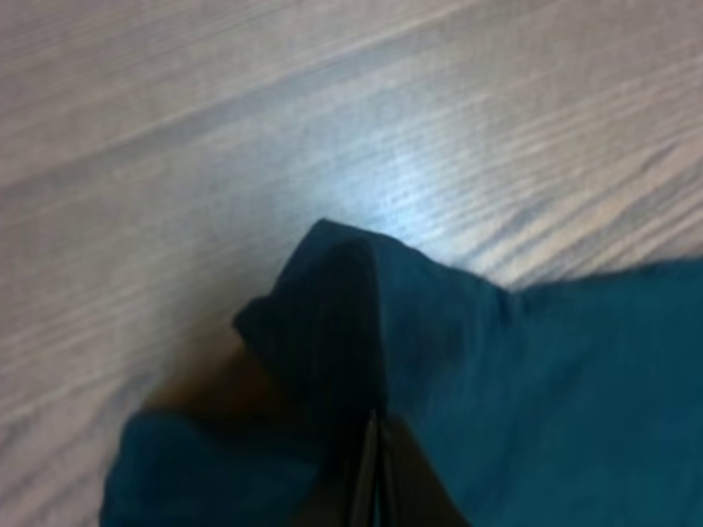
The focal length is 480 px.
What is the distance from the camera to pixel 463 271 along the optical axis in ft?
0.68

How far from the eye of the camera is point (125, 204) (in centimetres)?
20.2

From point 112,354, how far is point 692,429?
25.8 centimetres

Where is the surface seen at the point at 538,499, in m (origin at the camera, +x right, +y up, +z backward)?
(0.082, -0.104, -0.202)

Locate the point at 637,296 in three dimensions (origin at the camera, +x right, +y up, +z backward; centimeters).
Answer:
(13.2, -1.5, -21.0)

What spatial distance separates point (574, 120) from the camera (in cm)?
21.4

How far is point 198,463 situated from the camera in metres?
0.20

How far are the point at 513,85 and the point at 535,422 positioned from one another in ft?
0.50

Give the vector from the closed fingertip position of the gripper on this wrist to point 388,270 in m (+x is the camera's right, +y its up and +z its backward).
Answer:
(0.011, 0.031, -0.105)

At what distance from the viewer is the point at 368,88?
21.0 centimetres

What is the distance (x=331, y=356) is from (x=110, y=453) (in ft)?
0.32

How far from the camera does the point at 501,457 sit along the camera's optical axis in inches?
7.93

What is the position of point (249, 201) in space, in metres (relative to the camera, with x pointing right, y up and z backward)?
(-0.043, 0.026, -0.205)

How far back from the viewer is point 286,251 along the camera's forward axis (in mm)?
205

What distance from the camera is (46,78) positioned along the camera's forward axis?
0.667ft

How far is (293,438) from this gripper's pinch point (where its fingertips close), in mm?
108

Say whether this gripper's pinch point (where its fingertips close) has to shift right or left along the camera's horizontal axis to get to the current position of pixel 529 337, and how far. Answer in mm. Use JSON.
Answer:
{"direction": "right", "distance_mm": 73}

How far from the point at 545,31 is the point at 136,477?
0.866 ft

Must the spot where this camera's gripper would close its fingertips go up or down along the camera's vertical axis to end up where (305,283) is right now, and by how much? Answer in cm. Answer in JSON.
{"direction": "up", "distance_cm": 2.6}

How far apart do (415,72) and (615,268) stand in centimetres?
12.8

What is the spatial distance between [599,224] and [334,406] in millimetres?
144

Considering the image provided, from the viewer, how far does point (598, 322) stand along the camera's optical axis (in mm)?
206
